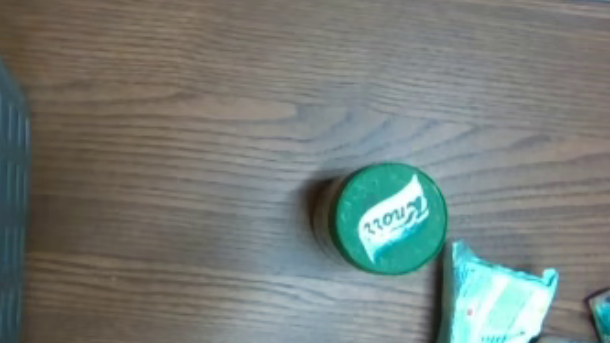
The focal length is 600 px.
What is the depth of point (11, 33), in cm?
42.4
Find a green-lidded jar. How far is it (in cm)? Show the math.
Pixel: (380, 217)
Endpoints: (380, 164), (380, 274)
Size in the image = 274 - 164 = 110 px
Real size: about 6.2 cm
Distance from the camera = focal length * real size / size in the image = 600 * 6.2 / 110 = 33.8 cm
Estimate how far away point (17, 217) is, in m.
0.360
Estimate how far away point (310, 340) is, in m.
0.421
